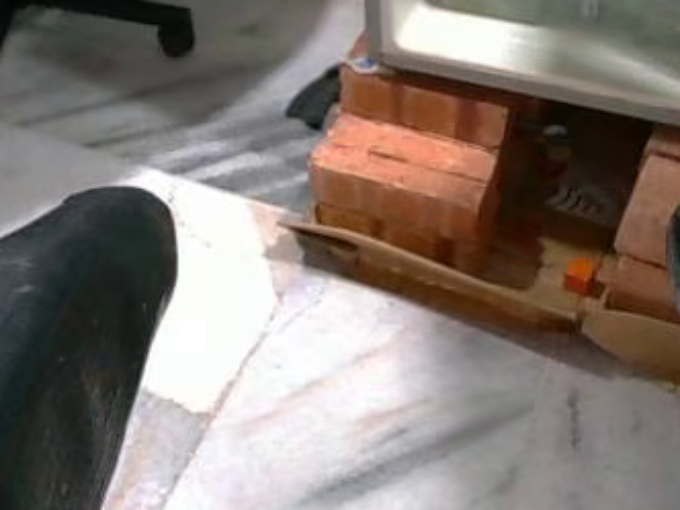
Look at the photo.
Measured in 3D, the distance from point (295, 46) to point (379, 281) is 19 inches.
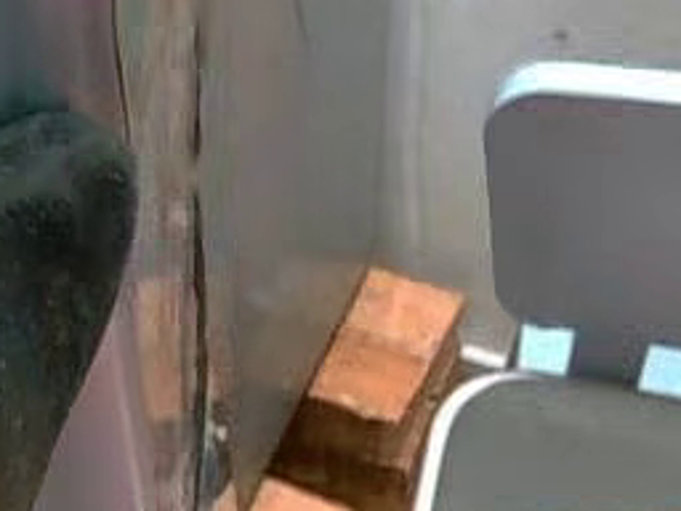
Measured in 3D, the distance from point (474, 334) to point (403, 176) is 8 inches.
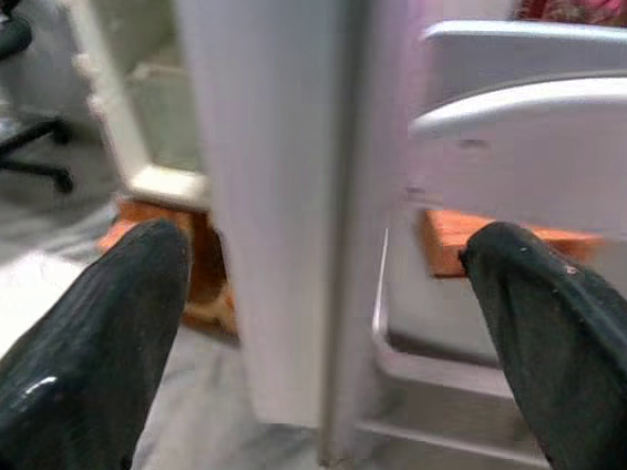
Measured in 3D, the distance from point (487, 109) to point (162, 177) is 34 inches.
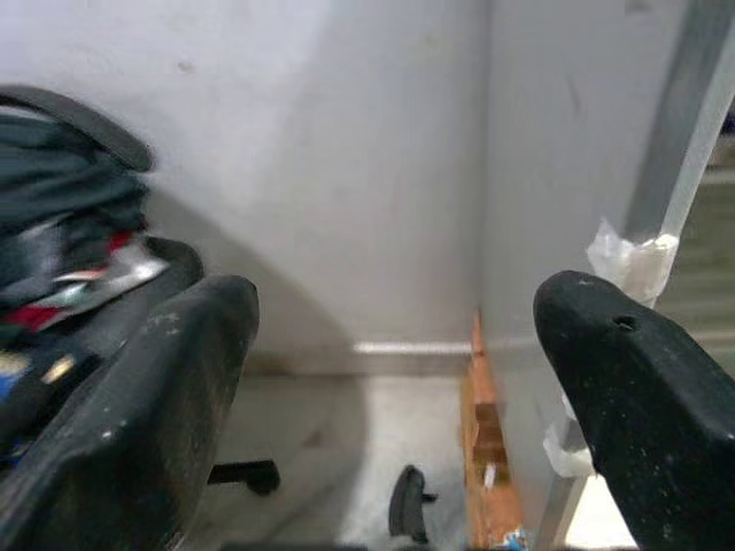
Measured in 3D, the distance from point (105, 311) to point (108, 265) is 2 inches.
